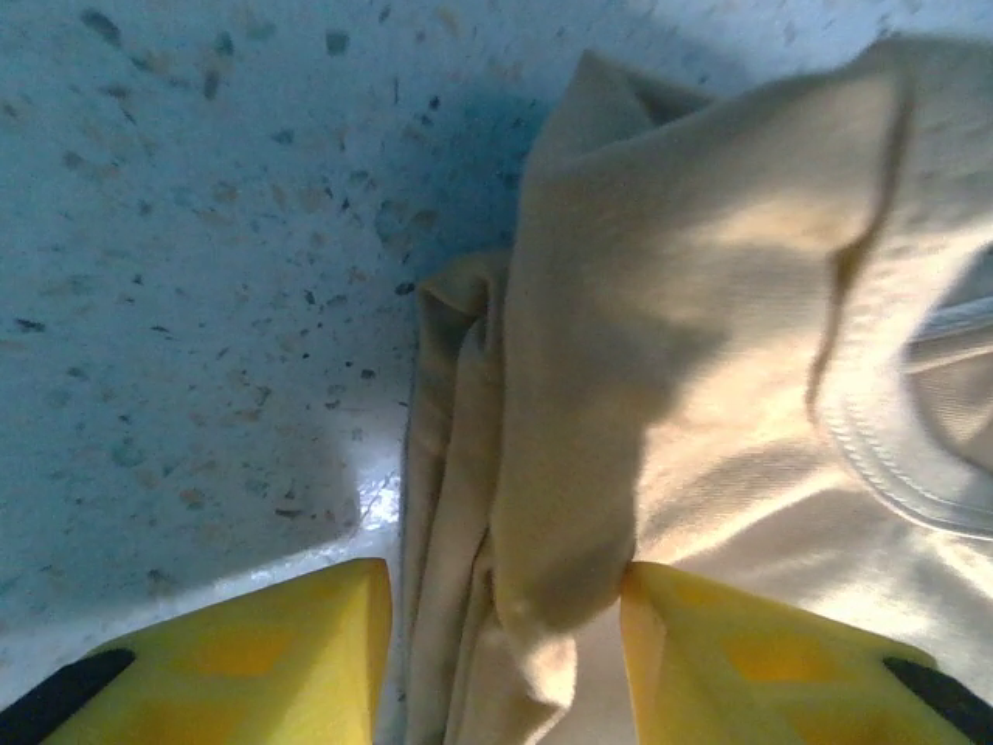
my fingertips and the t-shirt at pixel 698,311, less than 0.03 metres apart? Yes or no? no
